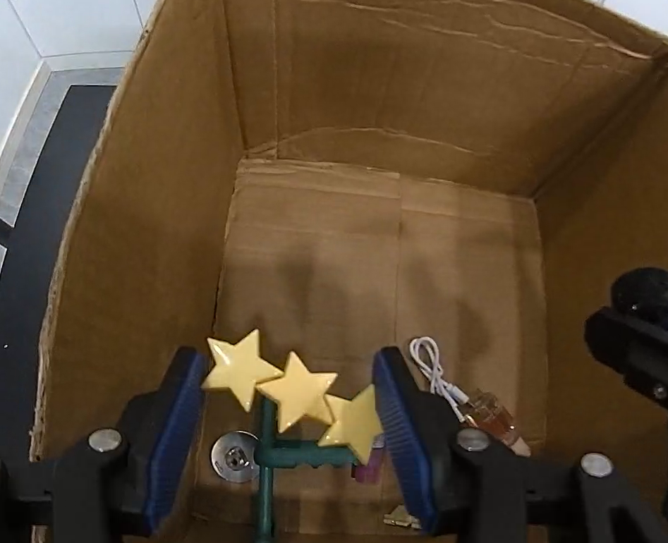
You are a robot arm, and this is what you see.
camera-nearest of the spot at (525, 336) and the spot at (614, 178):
The spot at (614, 178)
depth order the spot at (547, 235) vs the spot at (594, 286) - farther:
The spot at (547, 235)
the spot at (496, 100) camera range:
25 cm
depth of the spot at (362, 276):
31 cm
